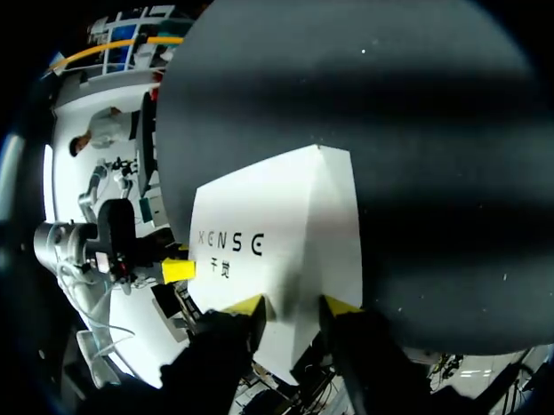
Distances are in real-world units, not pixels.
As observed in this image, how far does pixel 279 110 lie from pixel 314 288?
0.162 meters

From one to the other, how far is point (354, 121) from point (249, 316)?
14.6 cm

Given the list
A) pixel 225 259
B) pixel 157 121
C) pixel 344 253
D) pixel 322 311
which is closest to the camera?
pixel 322 311

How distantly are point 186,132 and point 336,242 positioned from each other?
0.387m

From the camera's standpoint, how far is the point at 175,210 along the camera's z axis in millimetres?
520

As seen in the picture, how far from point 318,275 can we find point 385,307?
0.329ft

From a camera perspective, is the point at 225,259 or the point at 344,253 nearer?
the point at 344,253

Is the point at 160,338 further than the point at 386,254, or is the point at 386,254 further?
the point at 160,338

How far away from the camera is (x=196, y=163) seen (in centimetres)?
33.2

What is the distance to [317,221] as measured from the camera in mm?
98

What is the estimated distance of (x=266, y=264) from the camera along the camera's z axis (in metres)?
0.108

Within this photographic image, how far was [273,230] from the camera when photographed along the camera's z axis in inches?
4.28

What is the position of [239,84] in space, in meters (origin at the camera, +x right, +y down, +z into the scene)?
(-0.051, -0.161, 0.202)

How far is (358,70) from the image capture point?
10.6 cm

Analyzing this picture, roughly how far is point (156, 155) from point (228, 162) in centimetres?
58.6

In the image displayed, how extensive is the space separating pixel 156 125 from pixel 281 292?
0.790m

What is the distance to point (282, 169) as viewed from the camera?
0.113 m

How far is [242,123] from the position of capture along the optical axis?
0.213 m

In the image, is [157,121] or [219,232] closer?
[219,232]

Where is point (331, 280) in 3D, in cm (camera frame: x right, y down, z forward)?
(3.3, 4.4, 10.4)

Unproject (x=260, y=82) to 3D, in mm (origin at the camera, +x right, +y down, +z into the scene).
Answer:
(-21, -144, 178)

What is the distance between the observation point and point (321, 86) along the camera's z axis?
0.133 m

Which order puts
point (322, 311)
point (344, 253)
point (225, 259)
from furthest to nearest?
1. point (225, 259)
2. point (344, 253)
3. point (322, 311)
